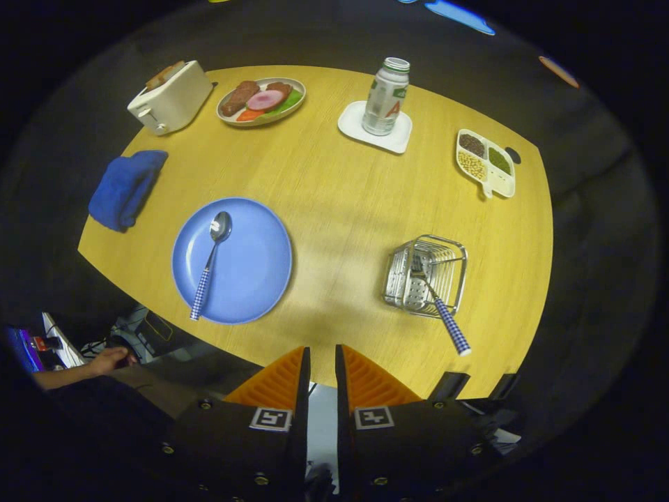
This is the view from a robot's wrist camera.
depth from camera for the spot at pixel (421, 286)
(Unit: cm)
32
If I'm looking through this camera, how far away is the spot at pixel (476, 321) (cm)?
32
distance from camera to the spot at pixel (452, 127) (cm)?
40
